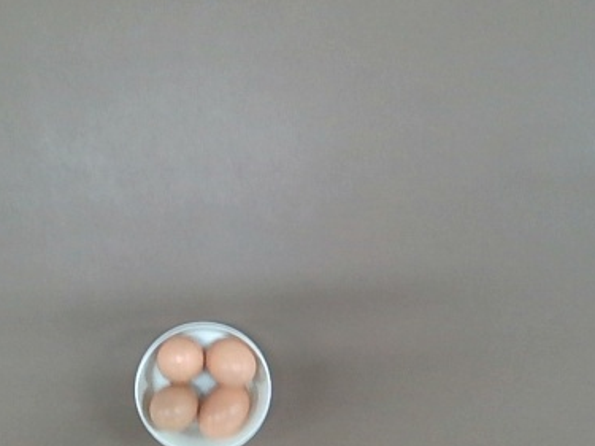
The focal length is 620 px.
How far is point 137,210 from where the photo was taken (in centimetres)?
55.5

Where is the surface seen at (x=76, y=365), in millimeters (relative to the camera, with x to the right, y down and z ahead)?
(-206, 133, 547)

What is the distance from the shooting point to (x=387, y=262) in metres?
0.60

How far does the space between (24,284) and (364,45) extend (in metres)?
0.38

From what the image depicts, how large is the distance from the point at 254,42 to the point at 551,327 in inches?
15.66

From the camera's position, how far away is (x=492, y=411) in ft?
2.03

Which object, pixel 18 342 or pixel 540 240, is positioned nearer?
pixel 18 342

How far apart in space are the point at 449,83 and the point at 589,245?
0.21 m

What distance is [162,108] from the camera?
0.56 meters

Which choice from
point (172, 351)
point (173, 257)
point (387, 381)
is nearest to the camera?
point (172, 351)

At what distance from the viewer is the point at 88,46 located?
0.55 meters

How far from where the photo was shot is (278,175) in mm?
578

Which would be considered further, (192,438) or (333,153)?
(333,153)

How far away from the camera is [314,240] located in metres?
0.58

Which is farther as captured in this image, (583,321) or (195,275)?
(583,321)

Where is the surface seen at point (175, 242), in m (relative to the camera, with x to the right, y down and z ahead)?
(-0.114, 0.018, 0.562)

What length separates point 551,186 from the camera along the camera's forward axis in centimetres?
62.5

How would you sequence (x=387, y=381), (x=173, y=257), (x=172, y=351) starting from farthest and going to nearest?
(x=387, y=381), (x=173, y=257), (x=172, y=351)

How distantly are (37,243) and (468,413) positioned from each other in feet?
1.47

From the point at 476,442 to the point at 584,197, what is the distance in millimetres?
261

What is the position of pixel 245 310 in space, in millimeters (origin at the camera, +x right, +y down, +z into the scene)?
(-50, 83, 574)

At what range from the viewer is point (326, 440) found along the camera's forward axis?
590 millimetres

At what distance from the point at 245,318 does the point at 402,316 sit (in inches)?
5.98
